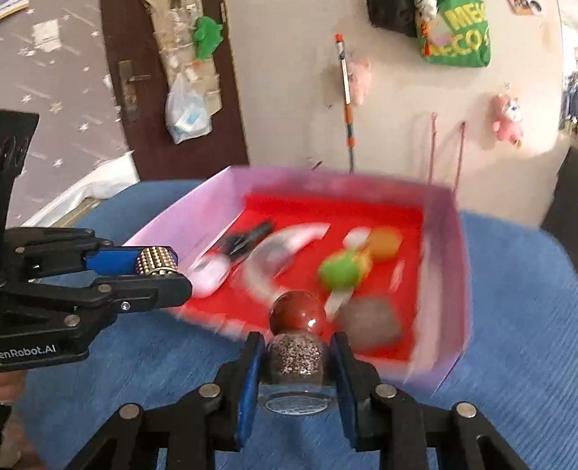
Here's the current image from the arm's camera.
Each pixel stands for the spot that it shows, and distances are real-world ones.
Question: Determine the distance from point (x=470, y=167) to point (x=491, y=223).
Answer: About 1030mm.

Question: Which of point (x=295, y=233) and point (x=99, y=424) is at the front, depth-wise?
Answer: Point (x=99, y=424).

Question: Is point (x=434, y=266) less than 100mm away from where the picture was taken?
Answer: No.

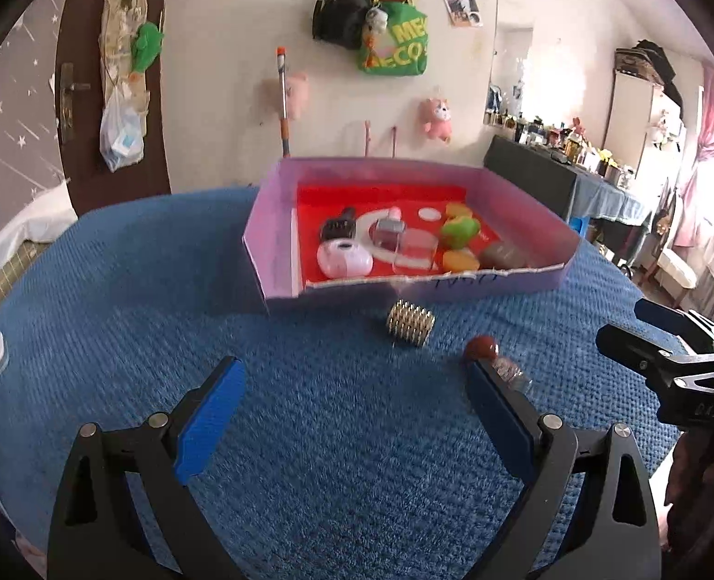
Question: Determine the distance from point (x=164, y=374) to point (x=229, y=191).
Answer: About 344mm.

Question: Which of point (x=229, y=191) and point (x=338, y=476) is at the front, depth-wise?
Answer: Point (x=338, y=476).

Question: Is point (x=297, y=63) less than 700mm away from where the picture was taken?
Answer: No.

